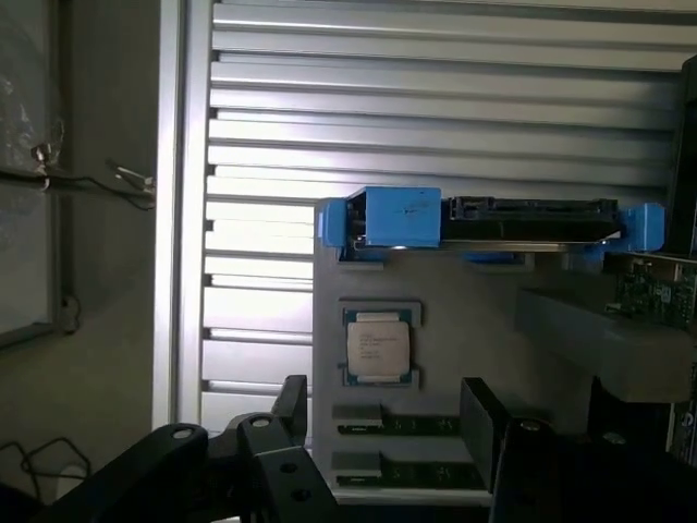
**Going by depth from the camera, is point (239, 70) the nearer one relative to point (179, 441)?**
No

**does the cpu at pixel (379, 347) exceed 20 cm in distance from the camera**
Yes

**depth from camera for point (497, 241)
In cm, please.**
15.3

